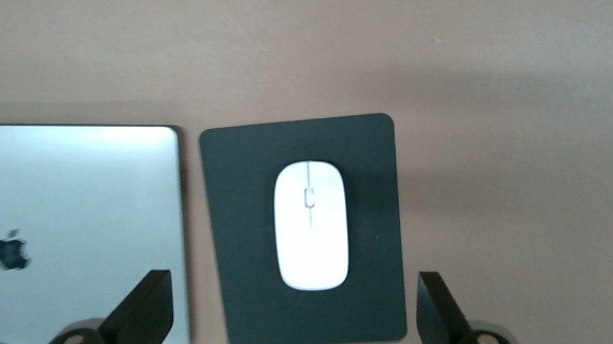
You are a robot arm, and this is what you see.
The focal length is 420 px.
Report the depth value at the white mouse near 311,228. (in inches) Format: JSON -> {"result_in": 13.7}
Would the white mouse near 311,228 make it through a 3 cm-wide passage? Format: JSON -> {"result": false}
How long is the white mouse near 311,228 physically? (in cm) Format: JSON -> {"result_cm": 11.4}
